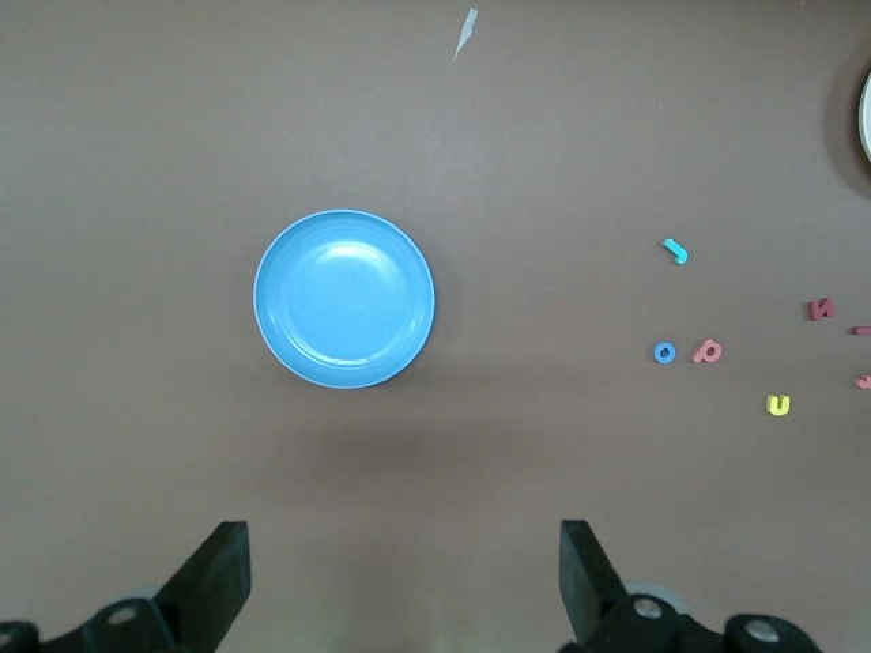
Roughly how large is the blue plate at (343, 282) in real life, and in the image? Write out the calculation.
Physical size ≈ 19.6 cm
Opposite edges: (279, 234), (407, 362)
Size in pixels = √((407 - 279)² + (362 - 234)²) = 181 px
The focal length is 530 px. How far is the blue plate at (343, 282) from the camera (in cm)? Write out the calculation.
Distance = focal length × physical size / size in pixels = 530 × 19.6 / 181 = 57.4 cm
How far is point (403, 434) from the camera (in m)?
0.630
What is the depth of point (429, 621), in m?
0.672
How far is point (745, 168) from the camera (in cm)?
58.9
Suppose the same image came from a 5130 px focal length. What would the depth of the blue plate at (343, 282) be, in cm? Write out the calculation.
Distance = focal length × physical size / size in pixels = 5130 × 19.6 / 181 = 555.5 cm
